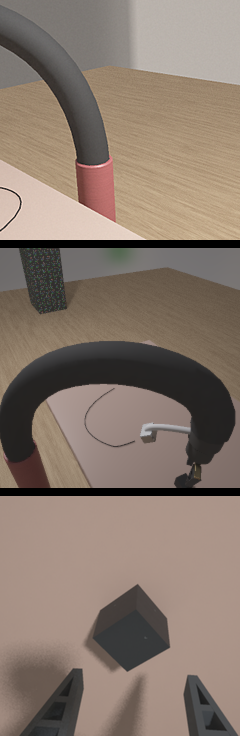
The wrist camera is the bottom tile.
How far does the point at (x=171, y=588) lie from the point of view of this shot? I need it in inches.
About 7.1 inches.
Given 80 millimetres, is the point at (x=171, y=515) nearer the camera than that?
No.
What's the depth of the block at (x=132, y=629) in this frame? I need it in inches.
It's about 6.3 inches away.
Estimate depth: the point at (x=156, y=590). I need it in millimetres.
About 183 millimetres.
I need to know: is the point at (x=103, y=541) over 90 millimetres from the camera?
Yes.
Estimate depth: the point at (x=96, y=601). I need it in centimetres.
The camera is 19.1 centimetres from the point at (x=96, y=601).
